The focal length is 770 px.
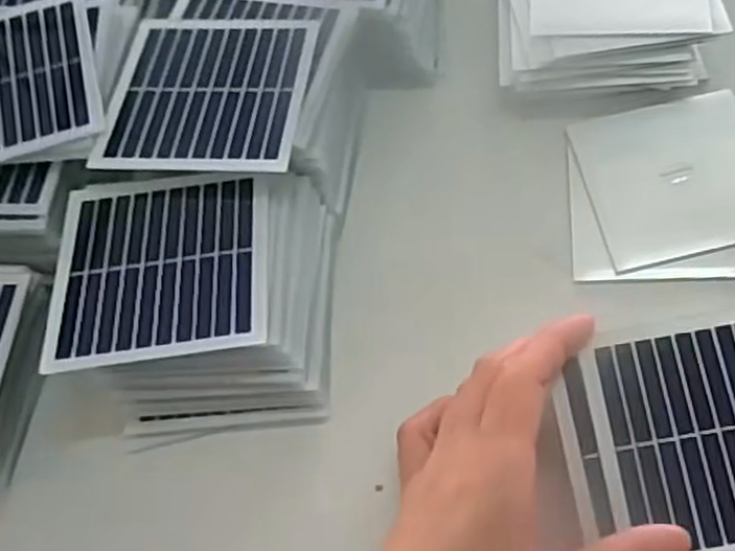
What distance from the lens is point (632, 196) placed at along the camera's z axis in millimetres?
363

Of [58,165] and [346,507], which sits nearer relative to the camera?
[346,507]

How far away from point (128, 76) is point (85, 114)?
0.028 metres

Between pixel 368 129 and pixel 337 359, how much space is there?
0.428ft

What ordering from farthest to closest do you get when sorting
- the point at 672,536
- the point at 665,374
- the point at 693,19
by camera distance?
the point at 693,19, the point at 665,374, the point at 672,536

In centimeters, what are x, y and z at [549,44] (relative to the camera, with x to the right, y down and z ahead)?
(9.3, -11.6, 38.0)

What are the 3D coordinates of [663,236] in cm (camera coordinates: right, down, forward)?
(14.1, -1.8, 34.9)

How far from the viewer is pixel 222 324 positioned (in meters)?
0.331

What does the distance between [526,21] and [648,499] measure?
249 millimetres

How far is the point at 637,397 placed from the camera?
0.276m

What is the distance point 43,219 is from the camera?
0.378 metres

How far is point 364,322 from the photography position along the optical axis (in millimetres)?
364

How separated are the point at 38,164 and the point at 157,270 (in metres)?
0.085

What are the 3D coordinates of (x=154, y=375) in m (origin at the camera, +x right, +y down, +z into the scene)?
(-0.086, 0.043, 0.345)

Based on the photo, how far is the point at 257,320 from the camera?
0.327 m

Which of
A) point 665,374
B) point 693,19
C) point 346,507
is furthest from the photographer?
point 693,19

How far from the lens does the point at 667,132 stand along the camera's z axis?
1.234 feet

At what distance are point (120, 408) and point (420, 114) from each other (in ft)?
0.671

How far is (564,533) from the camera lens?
266mm

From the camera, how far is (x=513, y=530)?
0.245 m

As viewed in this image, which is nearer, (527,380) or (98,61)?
(527,380)

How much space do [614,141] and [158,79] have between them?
22.4 cm

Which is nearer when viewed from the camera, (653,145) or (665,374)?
(665,374)
